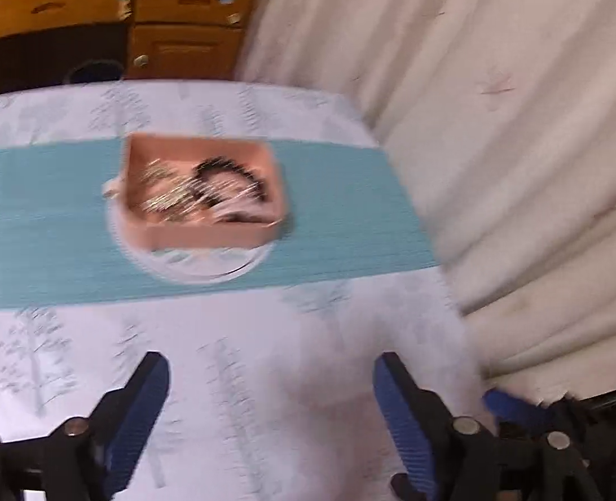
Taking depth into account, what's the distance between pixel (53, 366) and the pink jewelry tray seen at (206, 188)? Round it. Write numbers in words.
twenty-seven centimetres
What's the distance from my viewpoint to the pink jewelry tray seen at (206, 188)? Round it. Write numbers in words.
forty centimetres
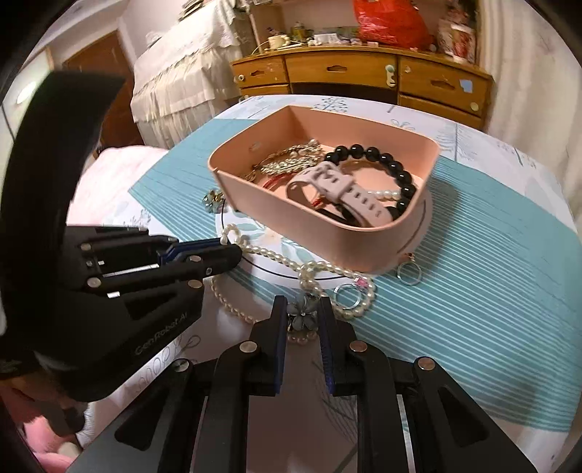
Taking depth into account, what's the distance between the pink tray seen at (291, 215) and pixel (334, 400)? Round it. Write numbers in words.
eleven centimetres
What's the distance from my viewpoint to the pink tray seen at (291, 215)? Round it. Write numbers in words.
thirteen centimetres
